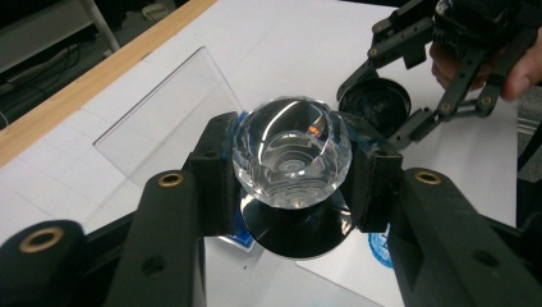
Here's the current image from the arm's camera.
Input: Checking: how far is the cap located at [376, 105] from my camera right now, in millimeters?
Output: About 217 mm
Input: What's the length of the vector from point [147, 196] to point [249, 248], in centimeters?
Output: About 16.5 cm
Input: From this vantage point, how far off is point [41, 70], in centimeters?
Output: About 161.2 cm
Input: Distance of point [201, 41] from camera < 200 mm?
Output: Nope
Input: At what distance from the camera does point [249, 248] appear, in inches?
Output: About 8.7 in
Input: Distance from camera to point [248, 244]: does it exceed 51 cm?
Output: Nope
